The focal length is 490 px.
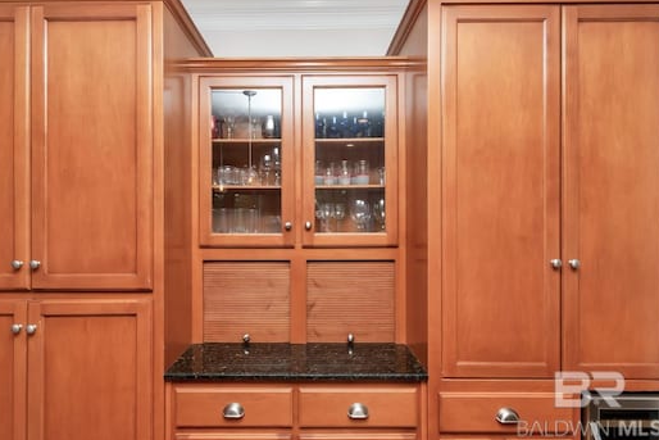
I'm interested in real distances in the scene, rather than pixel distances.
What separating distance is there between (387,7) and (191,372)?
2.12 meters

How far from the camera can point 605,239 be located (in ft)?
6.18

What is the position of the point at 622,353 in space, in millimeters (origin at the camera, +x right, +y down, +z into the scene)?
(1083, 492, 1903)

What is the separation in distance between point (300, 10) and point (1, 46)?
4.93 feet

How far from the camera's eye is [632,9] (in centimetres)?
185

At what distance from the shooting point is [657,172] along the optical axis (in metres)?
1.88

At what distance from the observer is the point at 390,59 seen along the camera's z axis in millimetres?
2265

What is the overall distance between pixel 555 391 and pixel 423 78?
127 cm

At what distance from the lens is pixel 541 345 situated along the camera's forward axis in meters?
1.88

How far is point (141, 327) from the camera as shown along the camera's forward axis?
186 centimetres

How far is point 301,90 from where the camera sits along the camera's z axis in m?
2.30

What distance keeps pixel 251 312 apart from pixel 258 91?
1.05 meters

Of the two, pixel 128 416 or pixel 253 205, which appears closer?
pixel 128 416

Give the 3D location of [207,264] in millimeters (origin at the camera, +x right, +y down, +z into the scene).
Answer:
(-584, 212, 2334)

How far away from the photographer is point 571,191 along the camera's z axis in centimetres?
186

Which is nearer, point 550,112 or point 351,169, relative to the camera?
point 550,112

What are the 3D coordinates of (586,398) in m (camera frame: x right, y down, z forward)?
(0.94, 0.65, 1.89)

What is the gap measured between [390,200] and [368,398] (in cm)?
87

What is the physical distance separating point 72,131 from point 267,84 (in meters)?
0.89

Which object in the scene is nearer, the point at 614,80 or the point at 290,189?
the point at 614,80

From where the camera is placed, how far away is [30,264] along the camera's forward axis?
1.81 m
